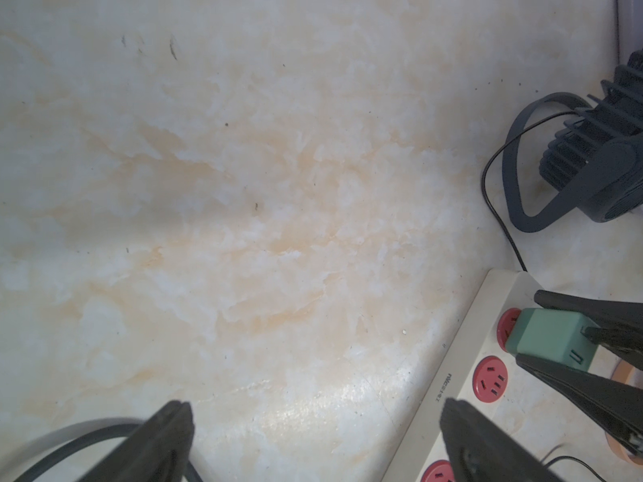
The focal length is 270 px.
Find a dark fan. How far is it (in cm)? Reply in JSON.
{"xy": [614, 159], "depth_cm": 18.2}
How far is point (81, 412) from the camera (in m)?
0.17
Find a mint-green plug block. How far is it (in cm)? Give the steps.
Position in the image: (545, 335)
Opposite edges: (548, 359), (559, 310)
Span in the image = √((559 − 548)² + (359 − 310)²) = 50 px
Real span ≈ 3.5 cm
Distance = focal length × real span / span in the image = 270 × 3.5 / 50 = 18.9 cm
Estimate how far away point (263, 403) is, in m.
0.20
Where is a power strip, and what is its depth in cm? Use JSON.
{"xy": [475, 368], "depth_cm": 22.3}
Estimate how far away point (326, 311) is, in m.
0.21
